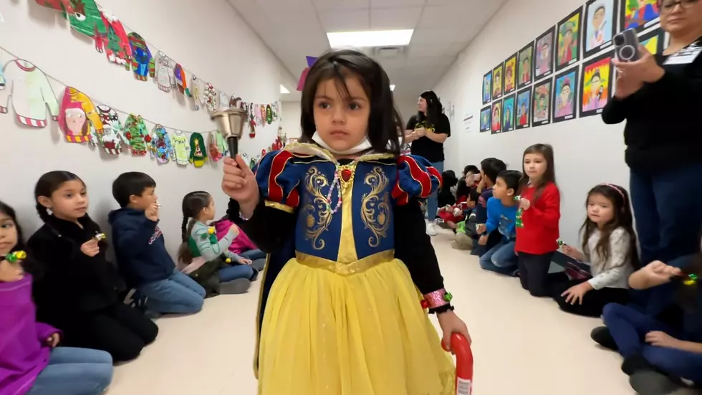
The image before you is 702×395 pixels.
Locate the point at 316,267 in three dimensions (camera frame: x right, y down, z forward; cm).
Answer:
(-7, 14, 87)

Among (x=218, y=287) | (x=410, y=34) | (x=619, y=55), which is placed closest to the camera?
(x=619, y=55)

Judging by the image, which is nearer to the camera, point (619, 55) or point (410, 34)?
point (619, 55)

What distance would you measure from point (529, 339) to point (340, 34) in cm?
390

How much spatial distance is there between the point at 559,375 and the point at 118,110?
2.30 meters

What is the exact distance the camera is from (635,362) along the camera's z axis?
4.95 ft

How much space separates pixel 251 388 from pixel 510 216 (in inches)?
85.8

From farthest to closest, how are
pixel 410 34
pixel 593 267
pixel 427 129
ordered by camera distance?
pixel 410 34 > pixel 427 129 > pixel 593 267

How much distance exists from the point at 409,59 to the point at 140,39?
173 inches

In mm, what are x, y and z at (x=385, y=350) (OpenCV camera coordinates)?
(67, 292, 808)

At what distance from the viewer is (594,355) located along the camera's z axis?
5.59 ft

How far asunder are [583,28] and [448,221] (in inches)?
92.7

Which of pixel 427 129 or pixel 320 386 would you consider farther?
pixel 427 129

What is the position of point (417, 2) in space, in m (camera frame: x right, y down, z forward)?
(0.60, -1.78, 3.85)

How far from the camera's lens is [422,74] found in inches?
278

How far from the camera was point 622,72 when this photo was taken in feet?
4.36

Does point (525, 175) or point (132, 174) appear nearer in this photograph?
point (132, 174)

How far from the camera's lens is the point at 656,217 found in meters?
1.58

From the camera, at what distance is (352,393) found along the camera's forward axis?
0.79 meters

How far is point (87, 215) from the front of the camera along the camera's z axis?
72.6 inches

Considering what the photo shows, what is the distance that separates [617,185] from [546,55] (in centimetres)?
135

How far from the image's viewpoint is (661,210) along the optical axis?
1.50m

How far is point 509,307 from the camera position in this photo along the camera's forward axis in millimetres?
2254
